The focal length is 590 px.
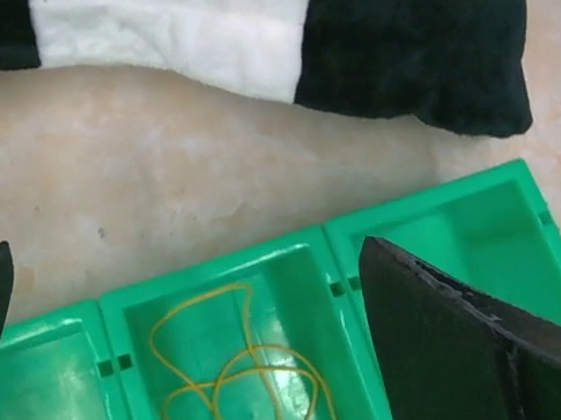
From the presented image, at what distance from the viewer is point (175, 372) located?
355mm

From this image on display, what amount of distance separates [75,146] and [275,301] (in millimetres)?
166

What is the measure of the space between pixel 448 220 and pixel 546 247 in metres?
0.08

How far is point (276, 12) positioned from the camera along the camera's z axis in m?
0.29

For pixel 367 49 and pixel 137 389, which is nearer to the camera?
pixel 137 389

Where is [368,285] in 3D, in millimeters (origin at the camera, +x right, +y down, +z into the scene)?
(21, 18, 149)

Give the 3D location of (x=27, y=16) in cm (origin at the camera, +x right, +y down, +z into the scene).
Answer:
(-12.5, -9.6, 27.1)

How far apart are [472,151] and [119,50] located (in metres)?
0.25

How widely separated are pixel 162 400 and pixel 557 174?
0.31m

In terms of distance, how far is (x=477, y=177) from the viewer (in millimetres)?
334

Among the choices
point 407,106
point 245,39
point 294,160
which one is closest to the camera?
point 245,39

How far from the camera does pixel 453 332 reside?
0.338ft

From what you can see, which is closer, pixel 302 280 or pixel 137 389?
pixel 137 389

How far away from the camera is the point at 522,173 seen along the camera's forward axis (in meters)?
0.34

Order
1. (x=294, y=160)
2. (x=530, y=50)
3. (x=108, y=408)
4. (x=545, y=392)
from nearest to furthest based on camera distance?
1. (x=545, y=392)
2. (x=108, y=408)
3. (x=294, y=160)
4. (x=530, y=50)

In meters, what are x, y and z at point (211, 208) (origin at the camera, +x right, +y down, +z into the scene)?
(-0.046, -0.001, 0.384)

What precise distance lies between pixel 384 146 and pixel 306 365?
156 millimetres

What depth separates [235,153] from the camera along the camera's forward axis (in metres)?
0.39

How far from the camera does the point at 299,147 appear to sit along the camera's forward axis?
403 millimetres

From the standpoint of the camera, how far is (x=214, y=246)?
1.245 ft

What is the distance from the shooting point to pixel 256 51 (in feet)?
0.99

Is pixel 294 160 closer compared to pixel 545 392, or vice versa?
pixel 545 392

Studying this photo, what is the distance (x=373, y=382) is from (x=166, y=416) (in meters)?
0.13
